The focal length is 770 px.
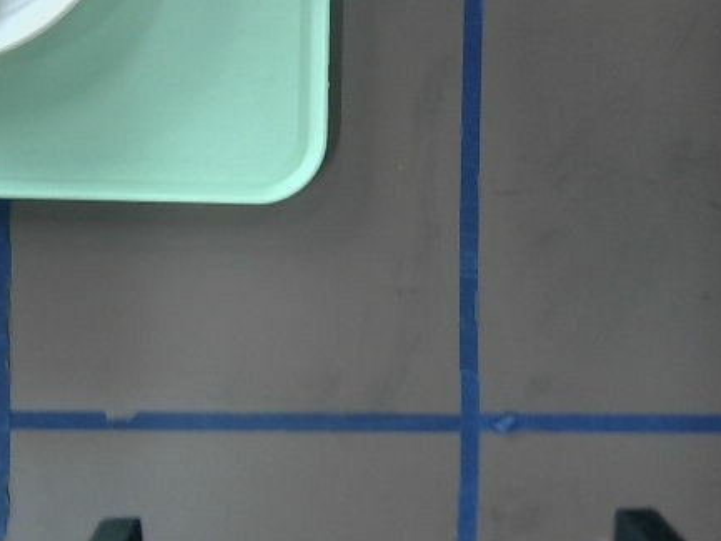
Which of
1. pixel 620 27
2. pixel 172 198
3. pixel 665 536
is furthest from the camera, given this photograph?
pixel 620 27

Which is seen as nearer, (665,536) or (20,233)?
(665,536)

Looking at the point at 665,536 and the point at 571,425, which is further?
the point at 571,425

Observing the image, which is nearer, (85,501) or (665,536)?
(665,536)

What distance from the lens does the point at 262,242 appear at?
0.40 meters

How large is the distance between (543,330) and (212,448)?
182 millimetres

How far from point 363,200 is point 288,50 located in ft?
0.28

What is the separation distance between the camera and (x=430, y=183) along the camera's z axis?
40.2cm

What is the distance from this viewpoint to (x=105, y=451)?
395 mm

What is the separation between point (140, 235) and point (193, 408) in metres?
0.09

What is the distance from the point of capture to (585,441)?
0.41 metres

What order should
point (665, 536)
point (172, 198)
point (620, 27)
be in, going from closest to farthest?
point (665, 536) → point (172, 198) → point (620, 27)

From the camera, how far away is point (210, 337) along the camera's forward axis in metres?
0.40

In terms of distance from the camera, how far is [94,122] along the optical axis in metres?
0.39

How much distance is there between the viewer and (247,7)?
390 millimetres

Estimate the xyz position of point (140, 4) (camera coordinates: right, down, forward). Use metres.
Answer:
(-0.112, -0.136, 0.386)

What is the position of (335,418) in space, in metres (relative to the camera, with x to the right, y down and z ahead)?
(-0.013, 0.077, 0.403)

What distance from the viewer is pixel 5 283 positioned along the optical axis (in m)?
0.39

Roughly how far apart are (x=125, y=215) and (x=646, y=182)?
0.27 meters

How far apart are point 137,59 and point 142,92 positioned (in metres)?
0.02

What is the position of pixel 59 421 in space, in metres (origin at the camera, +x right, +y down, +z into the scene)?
(-0.156, 0.078, 0.392)

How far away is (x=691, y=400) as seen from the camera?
1.364 ft

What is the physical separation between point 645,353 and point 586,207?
0.08m
